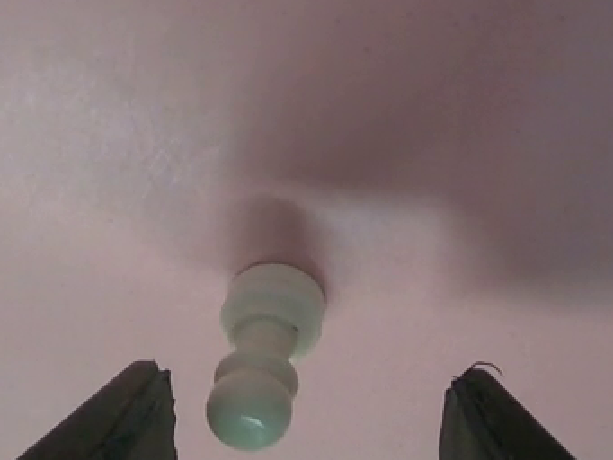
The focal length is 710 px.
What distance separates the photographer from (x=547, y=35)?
3.48 inches

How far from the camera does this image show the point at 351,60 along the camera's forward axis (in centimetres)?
9.3

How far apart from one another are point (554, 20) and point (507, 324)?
4.9 cm

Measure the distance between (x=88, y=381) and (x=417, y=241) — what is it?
6.6 centimetres

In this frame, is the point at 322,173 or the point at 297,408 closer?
the point at 322,173

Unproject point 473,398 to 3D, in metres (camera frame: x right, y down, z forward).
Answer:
(0.020, 0.020, 0.085)

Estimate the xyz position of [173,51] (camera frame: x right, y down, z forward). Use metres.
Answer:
(-0.018, -0.025, 0.095)

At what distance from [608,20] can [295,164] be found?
1.82 inches

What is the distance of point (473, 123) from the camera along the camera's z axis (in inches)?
3.78

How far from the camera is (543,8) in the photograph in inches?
3.41

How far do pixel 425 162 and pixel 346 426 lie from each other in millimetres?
55

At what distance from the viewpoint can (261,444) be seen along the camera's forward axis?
94 millimetres

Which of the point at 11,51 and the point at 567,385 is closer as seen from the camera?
the point at 11,51

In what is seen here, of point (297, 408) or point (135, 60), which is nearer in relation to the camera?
point (135, 60)

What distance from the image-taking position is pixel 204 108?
9.9 cm

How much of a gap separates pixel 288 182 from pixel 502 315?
40 millimetres

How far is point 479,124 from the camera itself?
0.316 feet

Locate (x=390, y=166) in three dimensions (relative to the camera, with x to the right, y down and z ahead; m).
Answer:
(0.012, -0.009, 0.101)

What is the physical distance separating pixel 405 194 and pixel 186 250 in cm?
3.6

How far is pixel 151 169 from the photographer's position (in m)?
0.11

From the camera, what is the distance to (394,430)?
0.13 m
